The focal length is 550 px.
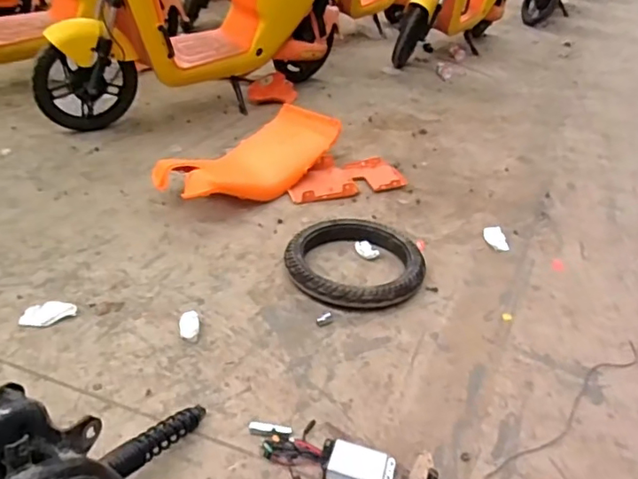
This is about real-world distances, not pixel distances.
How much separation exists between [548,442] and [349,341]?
44.8 cm

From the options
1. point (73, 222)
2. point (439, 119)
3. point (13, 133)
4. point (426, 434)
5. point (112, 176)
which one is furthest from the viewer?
point (439, 119)

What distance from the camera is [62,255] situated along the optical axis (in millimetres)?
1439

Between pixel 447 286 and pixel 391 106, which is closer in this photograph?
pixel 447 286

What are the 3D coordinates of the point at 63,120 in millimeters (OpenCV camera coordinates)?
(-944, -440, 2031)

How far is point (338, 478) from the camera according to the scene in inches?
37.26

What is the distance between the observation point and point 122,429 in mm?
1024

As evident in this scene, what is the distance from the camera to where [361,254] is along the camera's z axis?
1.527 m

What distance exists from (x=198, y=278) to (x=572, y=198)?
132.4 centimetres

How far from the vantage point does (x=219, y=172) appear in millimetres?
1669

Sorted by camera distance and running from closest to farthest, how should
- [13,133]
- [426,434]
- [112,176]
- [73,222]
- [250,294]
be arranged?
[426,434] → [250,294] → [73,222] → [112,176] → [13,133]

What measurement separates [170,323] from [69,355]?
21.8 cm

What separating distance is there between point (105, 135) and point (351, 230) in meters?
1.105

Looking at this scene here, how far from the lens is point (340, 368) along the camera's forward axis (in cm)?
118.4

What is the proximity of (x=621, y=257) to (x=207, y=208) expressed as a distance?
4.123ft

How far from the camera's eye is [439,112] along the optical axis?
2546 millimetres

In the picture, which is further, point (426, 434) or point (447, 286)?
point (447, 286)

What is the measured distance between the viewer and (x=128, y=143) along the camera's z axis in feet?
6.709

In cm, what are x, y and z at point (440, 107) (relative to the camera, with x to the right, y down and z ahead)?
(57.3, -61.9, 258.8)

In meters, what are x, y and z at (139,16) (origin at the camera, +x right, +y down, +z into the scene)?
(-0.619, -0.769, 1.897)

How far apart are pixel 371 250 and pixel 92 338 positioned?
744 millimetres

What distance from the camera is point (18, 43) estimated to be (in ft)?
7.370

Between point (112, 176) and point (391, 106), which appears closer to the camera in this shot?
point (112, 176)
